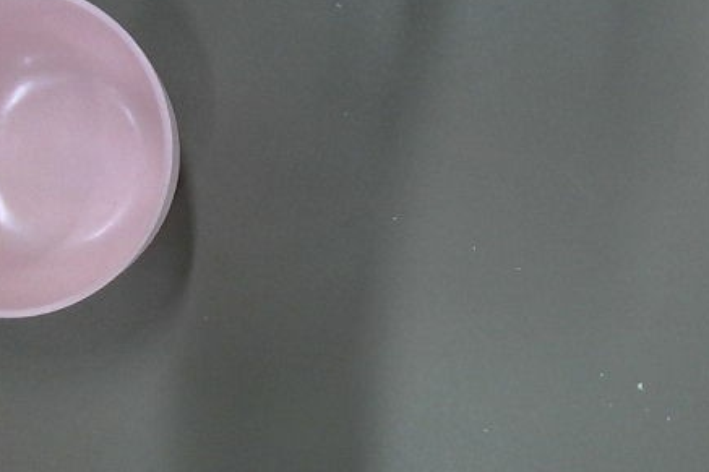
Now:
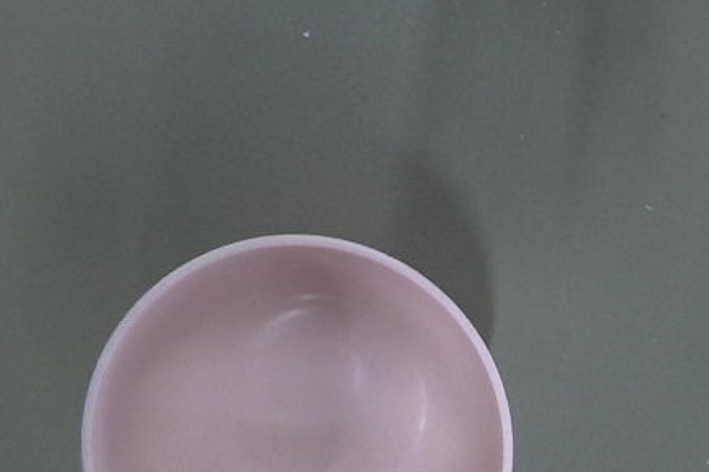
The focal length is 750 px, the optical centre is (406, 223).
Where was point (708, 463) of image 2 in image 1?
[394, 216]
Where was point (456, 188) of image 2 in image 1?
out of view
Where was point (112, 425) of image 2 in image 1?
out of view
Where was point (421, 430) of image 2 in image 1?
[151, 185]
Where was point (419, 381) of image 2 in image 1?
[150, 145]
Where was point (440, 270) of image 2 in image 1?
[171, 56]
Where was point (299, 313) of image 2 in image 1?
[52, 88]
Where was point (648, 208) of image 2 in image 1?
[337, 1]
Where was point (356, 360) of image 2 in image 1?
[100, 128]
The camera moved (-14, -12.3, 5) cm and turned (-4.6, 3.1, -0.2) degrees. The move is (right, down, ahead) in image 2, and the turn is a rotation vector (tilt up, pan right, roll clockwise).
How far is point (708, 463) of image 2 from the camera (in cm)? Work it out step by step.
Match in image 1: (394, 216)
Lens distortion: small
With the camera's turn undone = (394, 216) rotated by (4.6, -3.1, 0.2) degrees = (353, 155)
Disparity in x = 353 - 708 = -355 px
Pixels from centre = 353 - 406 = -53 px
Depth = (focal length * move right - pixels from centre * move ahead) / disparity = (750 * (-14) - (-53) * 5) / (-355) = (-10500 - (-265)) / (-355) = -10235 / (-355) = 28.8 cm
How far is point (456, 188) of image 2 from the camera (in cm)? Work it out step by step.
Match in image 1: out of view, so can't triangulate
Depth: about 28.1 cm
